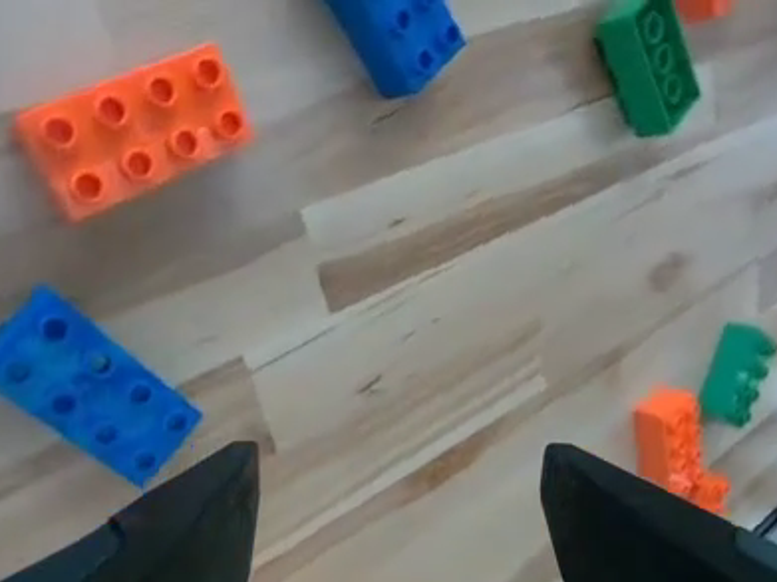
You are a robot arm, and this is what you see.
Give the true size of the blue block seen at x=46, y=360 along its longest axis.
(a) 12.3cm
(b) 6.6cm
b
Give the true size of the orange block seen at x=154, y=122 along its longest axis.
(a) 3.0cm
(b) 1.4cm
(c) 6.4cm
c
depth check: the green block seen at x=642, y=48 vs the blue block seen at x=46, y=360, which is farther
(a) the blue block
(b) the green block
b
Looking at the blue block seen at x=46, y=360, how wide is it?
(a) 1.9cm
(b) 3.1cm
b
